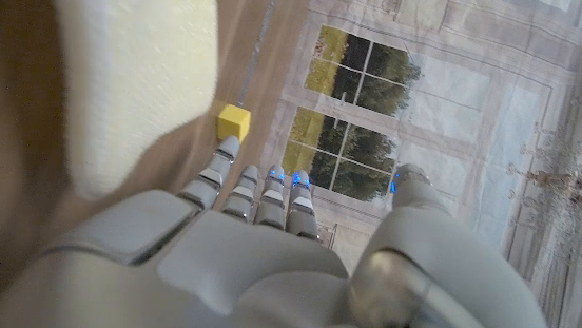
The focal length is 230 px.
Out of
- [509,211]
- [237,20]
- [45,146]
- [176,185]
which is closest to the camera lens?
[45,146]

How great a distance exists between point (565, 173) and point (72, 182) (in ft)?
2.727

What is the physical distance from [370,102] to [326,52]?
0.154 meters

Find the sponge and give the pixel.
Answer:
[135, 72]

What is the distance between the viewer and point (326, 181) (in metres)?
0.548

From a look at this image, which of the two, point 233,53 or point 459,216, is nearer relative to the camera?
point 233,53

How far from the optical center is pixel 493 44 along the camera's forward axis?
0.545m

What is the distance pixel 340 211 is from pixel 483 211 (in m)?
0.335

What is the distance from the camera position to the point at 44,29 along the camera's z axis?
0.254 feet

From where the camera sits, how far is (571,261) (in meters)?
0.518

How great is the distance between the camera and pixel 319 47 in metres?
0.565

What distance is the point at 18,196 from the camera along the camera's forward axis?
85mm

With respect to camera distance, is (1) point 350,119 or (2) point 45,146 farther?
(1) point 350,119

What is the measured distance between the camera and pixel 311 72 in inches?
22.13

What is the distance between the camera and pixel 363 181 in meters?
0.546

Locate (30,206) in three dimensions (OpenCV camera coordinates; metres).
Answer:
(-0.097, 0.015, 0.090)

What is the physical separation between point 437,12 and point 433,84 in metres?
0.162

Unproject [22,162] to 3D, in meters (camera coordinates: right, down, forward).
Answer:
(-0.093, 0.000, 0.083)
